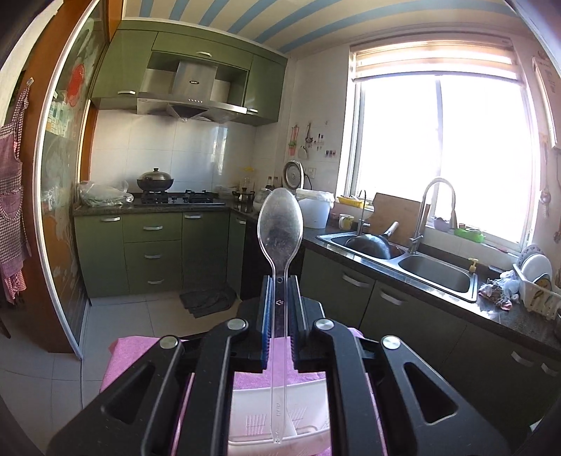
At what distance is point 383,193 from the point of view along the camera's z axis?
1.280m

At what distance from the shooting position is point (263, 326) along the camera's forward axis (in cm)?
8.1

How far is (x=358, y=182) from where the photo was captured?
155.3 centimetres

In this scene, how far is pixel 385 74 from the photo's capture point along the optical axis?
1135mm

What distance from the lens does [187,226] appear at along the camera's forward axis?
5.059 ft

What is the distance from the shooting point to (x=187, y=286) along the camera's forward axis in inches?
66.03

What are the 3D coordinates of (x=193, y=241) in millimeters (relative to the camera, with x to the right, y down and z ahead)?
(-664, 87, 1605)

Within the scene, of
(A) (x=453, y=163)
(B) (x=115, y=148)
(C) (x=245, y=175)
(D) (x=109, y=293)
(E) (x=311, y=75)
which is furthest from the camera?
(C) (x=245, y=175)

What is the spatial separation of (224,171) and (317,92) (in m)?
1.228

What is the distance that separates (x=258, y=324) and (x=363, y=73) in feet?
6.320

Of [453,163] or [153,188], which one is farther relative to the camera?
[153,188]

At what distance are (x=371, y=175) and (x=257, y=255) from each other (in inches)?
39.74

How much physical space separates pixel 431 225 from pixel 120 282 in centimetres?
217.3

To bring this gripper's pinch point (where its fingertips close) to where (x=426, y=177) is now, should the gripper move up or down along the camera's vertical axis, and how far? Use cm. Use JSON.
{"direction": "up", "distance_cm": 36.5}

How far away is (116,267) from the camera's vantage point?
4.175 feet

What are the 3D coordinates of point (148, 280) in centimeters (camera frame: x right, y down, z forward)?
(-103.2, 39.9, 145.5)

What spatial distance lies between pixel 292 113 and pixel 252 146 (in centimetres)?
62.2

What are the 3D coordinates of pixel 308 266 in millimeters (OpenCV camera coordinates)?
(146, 176, 1035)

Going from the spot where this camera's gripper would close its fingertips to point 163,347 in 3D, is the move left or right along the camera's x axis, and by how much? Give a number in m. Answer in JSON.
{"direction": "left", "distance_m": 0.041}

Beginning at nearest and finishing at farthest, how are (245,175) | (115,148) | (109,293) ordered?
1. (109,293)
2. (115,148)
3. (245,175)

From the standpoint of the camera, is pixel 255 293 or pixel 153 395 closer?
pixel 153 395

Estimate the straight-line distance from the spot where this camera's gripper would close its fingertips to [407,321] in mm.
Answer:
727

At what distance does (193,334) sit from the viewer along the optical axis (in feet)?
4.236

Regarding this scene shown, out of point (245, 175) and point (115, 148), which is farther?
point (245, 175)

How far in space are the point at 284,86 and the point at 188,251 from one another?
5.930 ft

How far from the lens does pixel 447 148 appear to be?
944mm

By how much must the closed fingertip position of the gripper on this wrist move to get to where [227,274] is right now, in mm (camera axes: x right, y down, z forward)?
(-449, 359, 1726)
